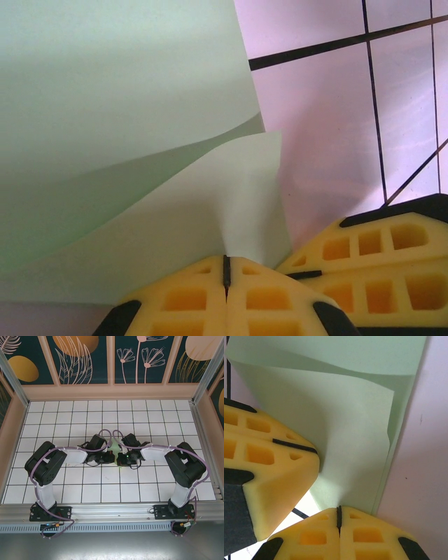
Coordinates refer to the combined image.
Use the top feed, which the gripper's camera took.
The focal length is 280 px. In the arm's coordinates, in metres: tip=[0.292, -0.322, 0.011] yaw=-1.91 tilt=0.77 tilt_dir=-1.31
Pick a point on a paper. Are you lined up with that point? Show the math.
Paper: pixel (105, 105)
Where the gripper would land if lowered straight down: (220, 267)
Error right in the picture ≈ -0.037 m
Error up in the picture ≈ 0.052 m
Picture right, in the arm's axes = (cos(yaw), sin(yaw)) = (cos(-1.91), sin(-1.91)) = (-0.333, -0.943)
Picture up, in the arm's axes = (-sin(yaw), cos(yaw)) = (0.943, -0.333)
Move = error right × picture right + error up × picture up = -0.037 × (-0.333, -0.943) + 0.052 × (0.943, -0.333) = (0.061, 0.018) m
New position = tip + move = (0.292, -0.322) + (0.061, 0.018) = (0.353, -0.304) m
Distance to move = √(0.061² + 0.018²) = 0.064 m
Lined up (within 0.02 m)? 0.064 ≥ 0.02, so no
